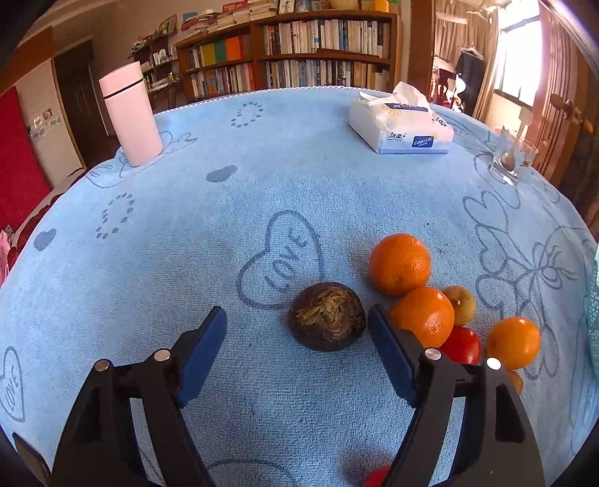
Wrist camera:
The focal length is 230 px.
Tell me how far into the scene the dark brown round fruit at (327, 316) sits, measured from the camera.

Around 4.2 in

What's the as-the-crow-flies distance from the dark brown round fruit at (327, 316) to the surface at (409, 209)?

Around 5.1 in

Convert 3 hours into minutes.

180 minutes

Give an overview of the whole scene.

A table covered with a blue cloth holds fruit and other round produce, a pink container, a packet of tissues and a clear glass. A dark two-fingered gripper extends in from the bottom of the view. Behind the table are shelves full of books, and a bright window is on the right.

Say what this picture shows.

A two-fingered gripper reaches over a table with a blue cloth, where a dark round item, some oranges and other small round produce are lying.

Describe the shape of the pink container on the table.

It is a tall, upright cylinder.

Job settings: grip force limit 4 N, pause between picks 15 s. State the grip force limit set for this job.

The grip force limit is 4 N.

